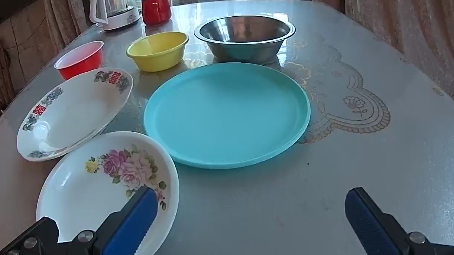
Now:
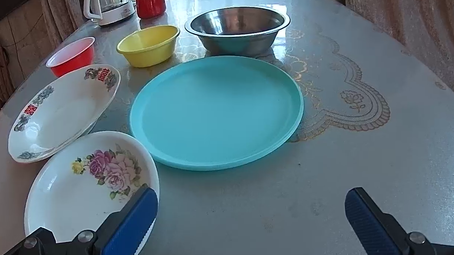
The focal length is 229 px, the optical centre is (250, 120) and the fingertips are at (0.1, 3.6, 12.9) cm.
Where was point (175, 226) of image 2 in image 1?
[191, 223]
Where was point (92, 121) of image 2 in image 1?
[107, 122]
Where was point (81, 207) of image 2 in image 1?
[94, 204]
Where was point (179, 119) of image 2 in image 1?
[192, 122]
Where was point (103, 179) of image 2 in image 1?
[119, 178]
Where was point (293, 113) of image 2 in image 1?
[301, 117]
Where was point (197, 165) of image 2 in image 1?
[212, 164]
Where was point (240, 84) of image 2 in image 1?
[250, 90]
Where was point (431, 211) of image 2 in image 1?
[431, 211]
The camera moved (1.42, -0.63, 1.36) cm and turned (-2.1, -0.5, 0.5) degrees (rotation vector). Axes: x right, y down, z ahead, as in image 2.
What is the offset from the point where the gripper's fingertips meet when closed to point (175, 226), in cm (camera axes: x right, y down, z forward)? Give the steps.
In image 1: (191, 223)
Lens distortion: too large to triangulate
Depth: about 16.2 cm
Right of the camera: about -6.0 cm
Down from the camera: about 8.5 cm
Offset = (right, down, depth) - fingertips = (-6.0, 8.5, 16.2) - (0.1, 3.6, 12.9) = (-6.1, 4.9, 3.3) cm
Between the fingers? no
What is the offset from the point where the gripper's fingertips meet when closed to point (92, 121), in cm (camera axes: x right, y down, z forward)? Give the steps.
In image 1: (107, 122)
Lens distortion: too large to triangulate
Depth: about 19.9 cm
Right of the camera: about -16.7 cm
Down from the camera: about 0.1 cm
Offset = (right, down, depth) - fingertips = (-16.7, 0.1, 19.9) - (0.1, 3.6, 12.9) = (-16.8, -3.5, 7.0) cm
Between the fingers? no
